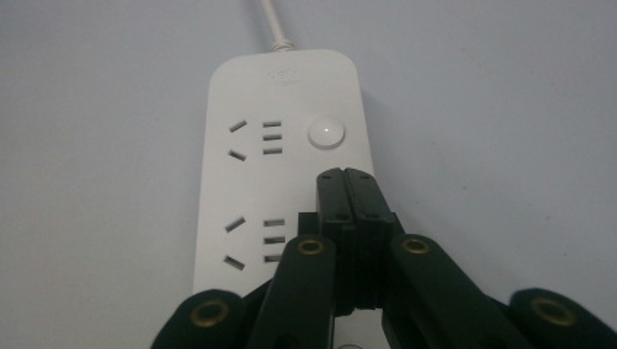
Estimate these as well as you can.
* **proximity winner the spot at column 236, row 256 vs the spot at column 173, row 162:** the spot at column 236, row 256
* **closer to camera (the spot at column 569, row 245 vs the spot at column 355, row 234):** the spot at column 355, row 234
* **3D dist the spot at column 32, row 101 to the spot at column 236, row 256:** 16.7 cm
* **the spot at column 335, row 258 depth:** 6.8 cm
